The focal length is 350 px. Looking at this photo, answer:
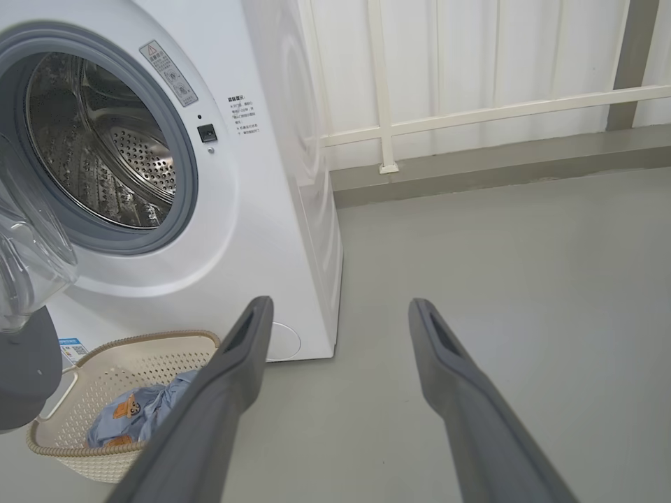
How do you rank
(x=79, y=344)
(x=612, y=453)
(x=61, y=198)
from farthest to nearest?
1. (x=79, y=344)
2. (x=61, y=198)
3. (x=612, y=453)

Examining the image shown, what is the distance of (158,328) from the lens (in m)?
0.638

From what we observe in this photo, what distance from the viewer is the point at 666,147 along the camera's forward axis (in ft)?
3.411

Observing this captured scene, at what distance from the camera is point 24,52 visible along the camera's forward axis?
405 millimetres

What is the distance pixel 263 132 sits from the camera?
0.432 metres

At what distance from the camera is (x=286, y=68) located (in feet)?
1.746

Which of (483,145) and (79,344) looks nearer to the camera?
(79,344)

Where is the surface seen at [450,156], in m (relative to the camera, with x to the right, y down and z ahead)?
(0.428, -0.356, 1.298)

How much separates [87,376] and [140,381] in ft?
0.303

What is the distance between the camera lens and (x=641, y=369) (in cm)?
53.0

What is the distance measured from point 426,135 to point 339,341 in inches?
35.61

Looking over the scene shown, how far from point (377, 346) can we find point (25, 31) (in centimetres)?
69.6

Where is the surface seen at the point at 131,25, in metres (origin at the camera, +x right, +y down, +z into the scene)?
(-0.234, -0.259, 0.383)

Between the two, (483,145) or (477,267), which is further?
(483,145)

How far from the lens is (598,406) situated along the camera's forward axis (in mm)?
497

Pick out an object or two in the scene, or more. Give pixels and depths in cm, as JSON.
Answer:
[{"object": "basket", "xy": [120, 363], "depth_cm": 64.9}]

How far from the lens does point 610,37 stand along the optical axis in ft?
3.324

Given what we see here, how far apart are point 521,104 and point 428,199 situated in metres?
0.420
